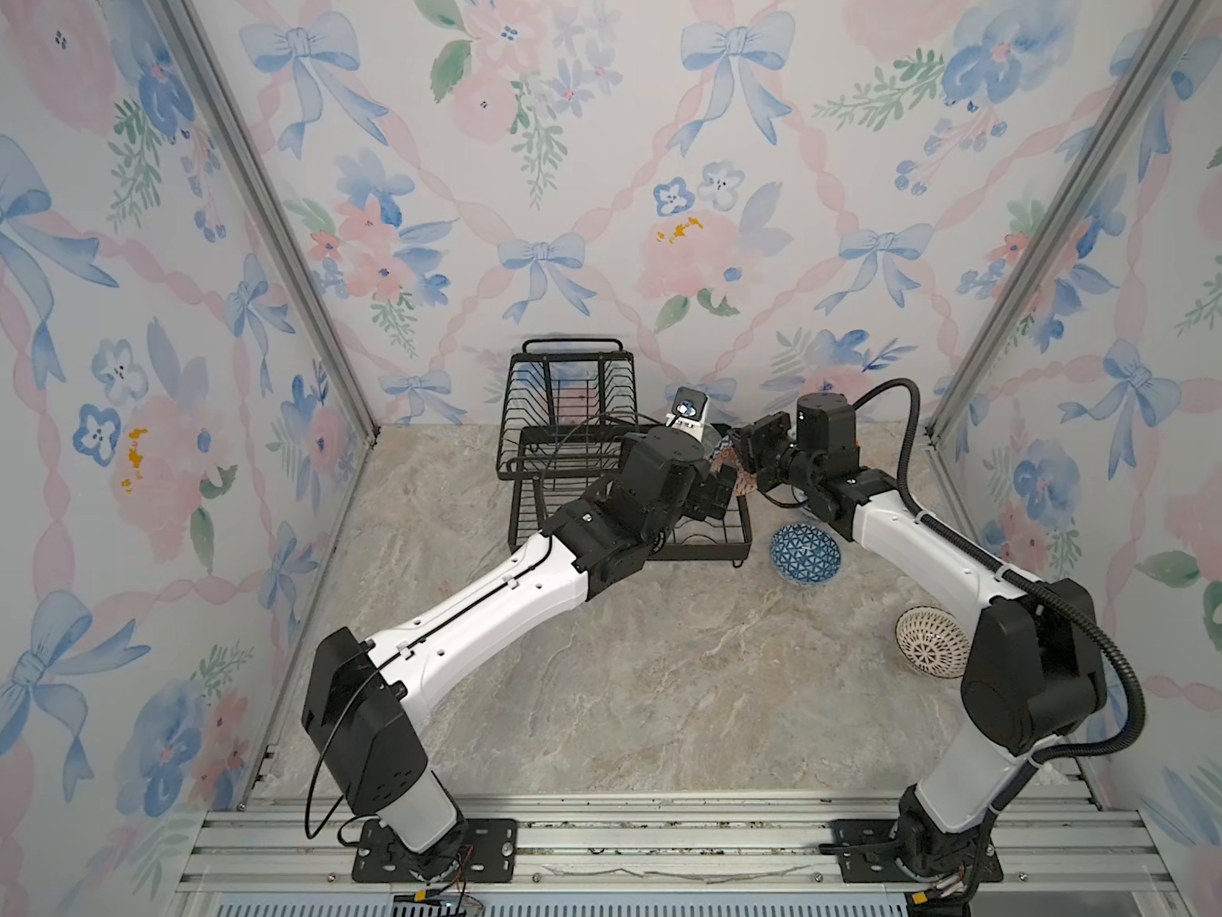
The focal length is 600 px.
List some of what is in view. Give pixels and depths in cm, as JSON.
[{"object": "aluminium rail frame", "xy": [590, 865], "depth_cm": 75.3}]
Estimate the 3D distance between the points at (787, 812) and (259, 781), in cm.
73.4
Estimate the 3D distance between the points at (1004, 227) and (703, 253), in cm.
47.0
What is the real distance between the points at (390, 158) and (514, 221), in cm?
19.0
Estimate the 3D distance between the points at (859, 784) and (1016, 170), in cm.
90.1
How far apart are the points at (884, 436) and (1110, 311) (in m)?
0.43
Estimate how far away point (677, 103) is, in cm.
81.4
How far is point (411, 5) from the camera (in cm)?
72.2
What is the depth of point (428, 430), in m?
1.23
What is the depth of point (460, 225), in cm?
93.5
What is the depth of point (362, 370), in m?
1.15
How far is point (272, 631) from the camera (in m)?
0.93
